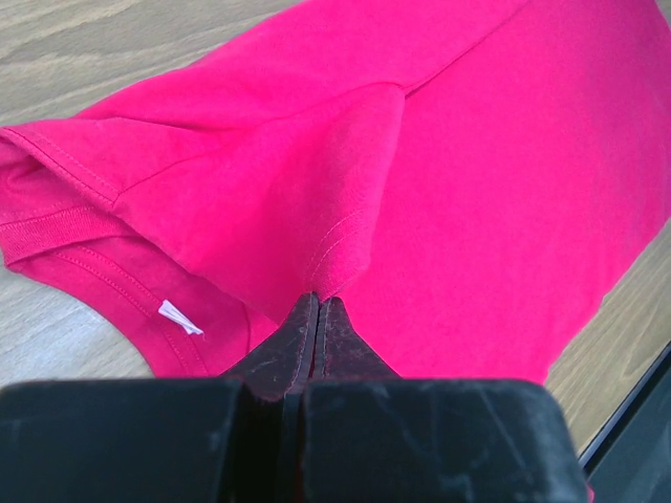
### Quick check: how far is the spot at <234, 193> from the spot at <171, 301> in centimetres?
7.4 centimetres

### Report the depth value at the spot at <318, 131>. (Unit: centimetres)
27.4 centimetres

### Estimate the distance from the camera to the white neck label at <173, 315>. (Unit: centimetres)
23.2 centimetres

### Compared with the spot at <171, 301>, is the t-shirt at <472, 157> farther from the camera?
yes

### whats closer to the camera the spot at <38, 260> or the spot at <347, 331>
the spot at <347, 331>

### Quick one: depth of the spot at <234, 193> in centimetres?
25.0 centimetres

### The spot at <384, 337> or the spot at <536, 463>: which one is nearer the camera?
the spot at <536, 463>

